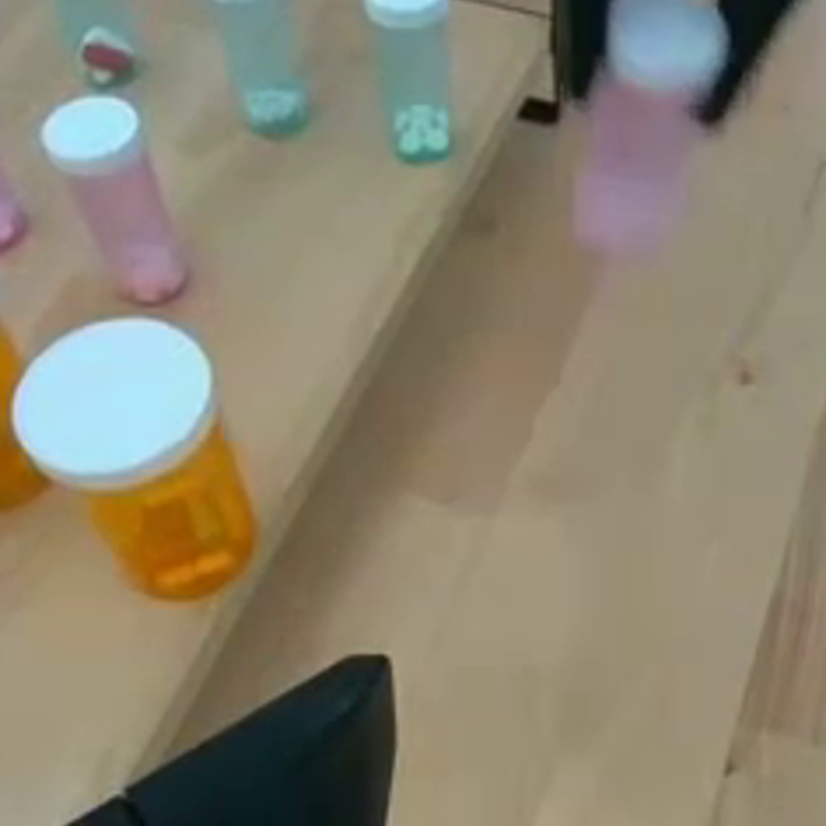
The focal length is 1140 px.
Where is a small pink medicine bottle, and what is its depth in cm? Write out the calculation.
Location: (666, 40)
Opposite edges: (588, 106), (700, 135)
Size in the image = √((700 − 588)² + (135 − 106)²) = 116 px
Real size ≈ 2.4 cm
Depth = focal length × real size ÷ size in the image = 1140 × 2.4 ÷ 116 = 23.6 cm
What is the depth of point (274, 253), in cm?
37.6
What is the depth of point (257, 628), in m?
0.35
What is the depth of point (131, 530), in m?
0.28
